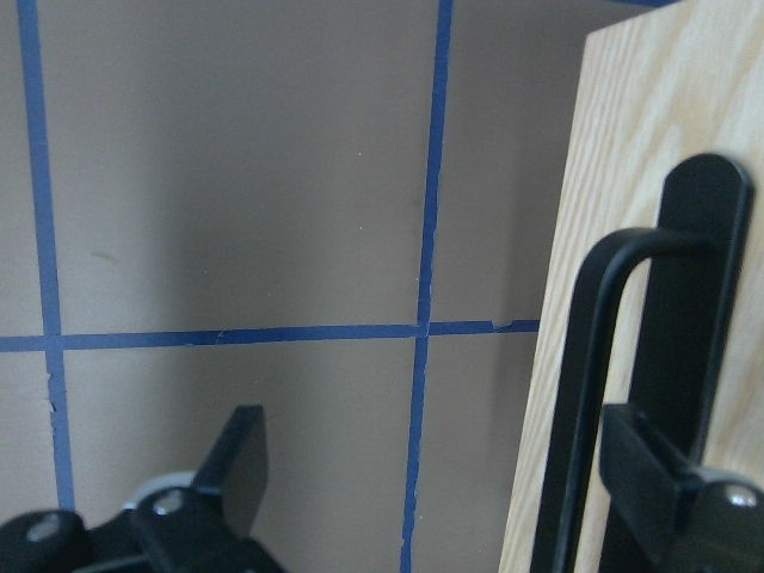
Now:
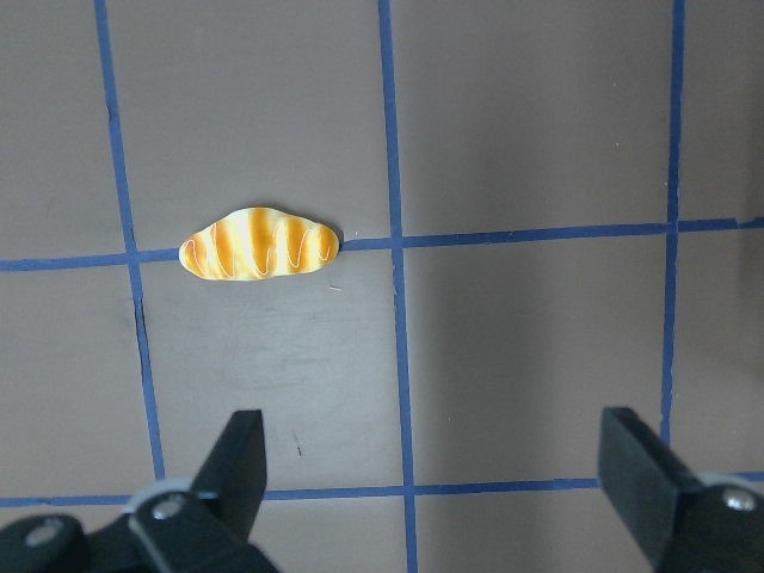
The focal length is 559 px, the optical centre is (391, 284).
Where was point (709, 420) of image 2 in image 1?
[455, 540]
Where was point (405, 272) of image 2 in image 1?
[67, 382]
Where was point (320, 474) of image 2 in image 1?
out of view
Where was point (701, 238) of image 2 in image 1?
[454, 343]
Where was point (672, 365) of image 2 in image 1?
[417, 484]
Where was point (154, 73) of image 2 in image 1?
out of view
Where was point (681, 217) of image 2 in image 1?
[432, 318]
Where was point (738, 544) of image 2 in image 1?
on the gripper
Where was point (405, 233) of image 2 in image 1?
[65, 330]
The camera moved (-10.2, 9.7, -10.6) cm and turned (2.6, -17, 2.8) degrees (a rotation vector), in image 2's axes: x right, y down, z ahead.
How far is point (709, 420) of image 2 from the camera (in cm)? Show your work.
In image 1: (455, 540)
Lens distortion: small
Without the rotation = (455, 540) rotated by (-2.6, 17, -2.8) degrees = (653, 588)
Parallax in y = 588 - 420 = 168 px
Pixels from centre = 588 - 284 = 304 px
Depth = (focal length * move down - pixels from centre * move ahead) / parallax = (559 * 9.7 - 304 * (-10.6)) / 168 = (5422.3 - (-3222.4)) / 168 = 8644.7 / 168 = 51.5 cm
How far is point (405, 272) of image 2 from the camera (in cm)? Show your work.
In image 1: (67, 382)
Lens distortion: small
Without the rotation = (67, 382) rotated by (-2.6, 17, -2.8) degrees = (264, 406)
Parallax in x = 264 - 405 = -141 px
Pixels from centre = 264 - 391 = -127 px
Depth = (focal length * move right - pixels from centre * move ahead) / parallax = (559 * (-10.2) - (-127) * (-10.6)) / (-141) = (-5701.8 - 1346.2) / (-141) = -7048 / (-141) = 50.0 cm
